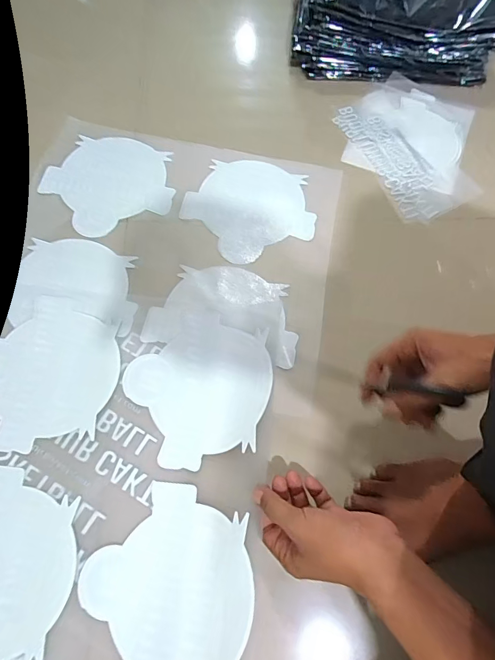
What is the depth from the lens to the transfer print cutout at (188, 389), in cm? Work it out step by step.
Opposite edges: (198, 310), (197, 471)
Actual span across the view: about 20.1 cm
Apparent span = sqrt((198 - 197)^2 + (471 - 310)^2) = 161 px
Focal length: about 400 px
Depth = focal length * actual span / apparent span = 400 * 20.1 / 161 = 49.9 cm
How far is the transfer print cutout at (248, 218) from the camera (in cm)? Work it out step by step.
Opposite edges: (179, 215), (316, 215)
Actual span across the view: about 21.4 cm
Apparent span = 316 - 179 = 137 px
Depth = focal length * actual span / apparent span = 400 * 21.4 / 137 = 62.5 cm
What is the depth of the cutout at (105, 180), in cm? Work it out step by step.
Opposite edges: (37, 191), (175, 191)
Actual span across the view: about 21.6 cm
Apparent span = 175 - 37 = 138 px
Depth = focal length * actual span / apparent span = 400 * 21.6 / 138 = 62.6 cm
